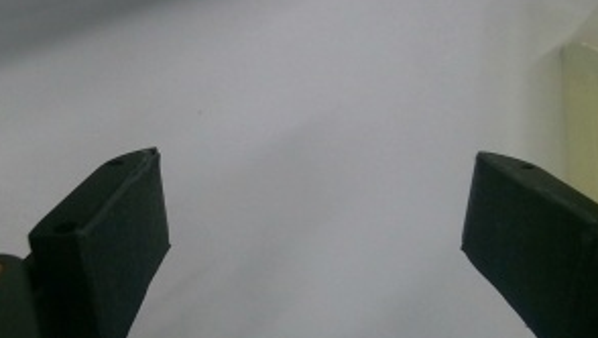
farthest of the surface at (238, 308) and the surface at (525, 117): The surface at (525, 117)
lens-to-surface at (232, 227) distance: 6.4 inches
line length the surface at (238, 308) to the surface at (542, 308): 3.8 inches
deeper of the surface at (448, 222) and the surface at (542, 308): The surface at (448, 222)
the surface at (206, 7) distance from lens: 8.0 inches
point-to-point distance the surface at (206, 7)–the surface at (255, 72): 1.6 inches
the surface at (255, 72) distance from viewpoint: 7.7 inches
